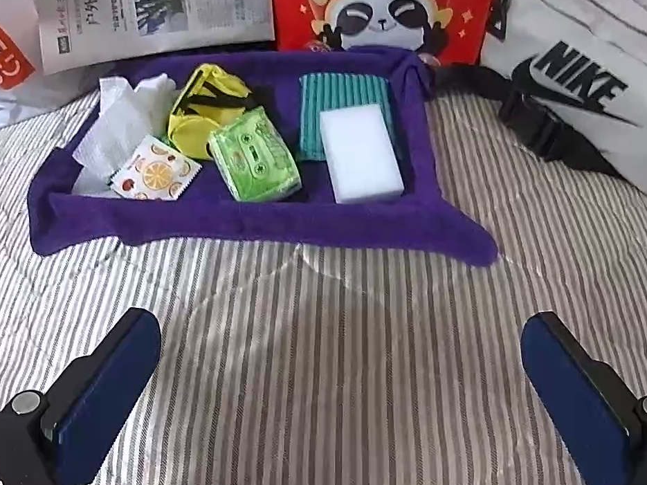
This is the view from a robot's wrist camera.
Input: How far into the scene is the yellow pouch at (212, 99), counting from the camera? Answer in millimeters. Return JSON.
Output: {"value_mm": 386}
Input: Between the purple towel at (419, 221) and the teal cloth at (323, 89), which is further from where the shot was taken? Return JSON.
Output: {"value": "teal cloth"}
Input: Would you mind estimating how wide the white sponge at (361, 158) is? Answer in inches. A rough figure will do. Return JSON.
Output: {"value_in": 2}
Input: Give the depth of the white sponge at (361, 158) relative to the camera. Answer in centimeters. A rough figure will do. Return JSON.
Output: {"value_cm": 32}
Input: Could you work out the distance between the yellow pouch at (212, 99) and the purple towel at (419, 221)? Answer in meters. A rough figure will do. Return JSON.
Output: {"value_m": 0.23}
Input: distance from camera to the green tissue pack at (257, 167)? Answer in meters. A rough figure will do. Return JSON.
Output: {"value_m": 0.33}
